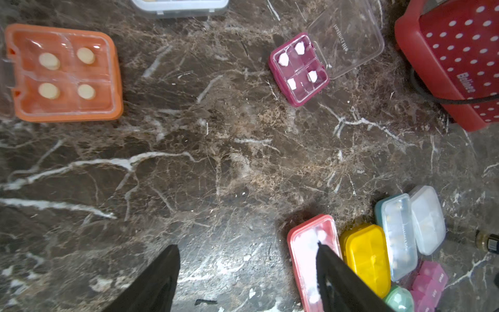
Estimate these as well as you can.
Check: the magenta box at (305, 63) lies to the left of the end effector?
nope
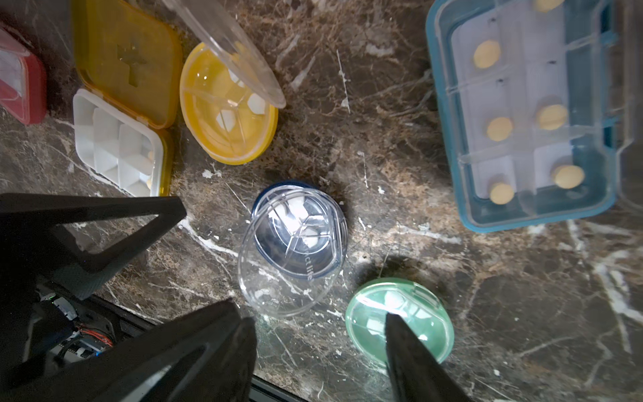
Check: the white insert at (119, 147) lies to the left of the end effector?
yep
